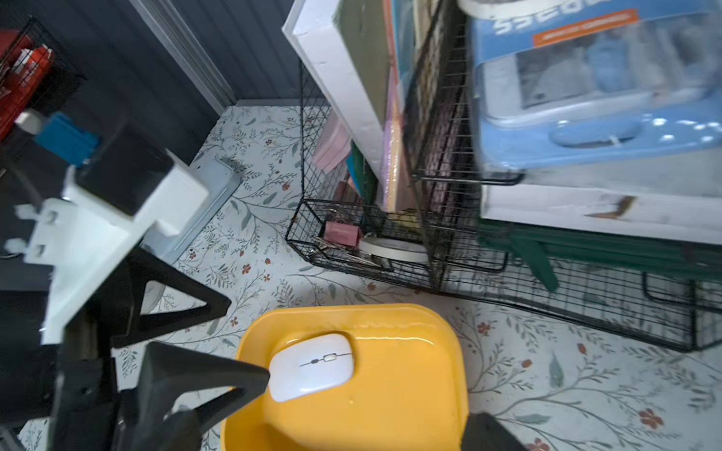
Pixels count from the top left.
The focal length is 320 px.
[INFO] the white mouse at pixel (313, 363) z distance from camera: 362 millimeters
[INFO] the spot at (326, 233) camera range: 430 millimeters
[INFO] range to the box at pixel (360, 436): 334 millimeters
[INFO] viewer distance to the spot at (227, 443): 312 millimeters
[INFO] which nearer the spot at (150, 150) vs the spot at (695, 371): the spot at (150, 150)
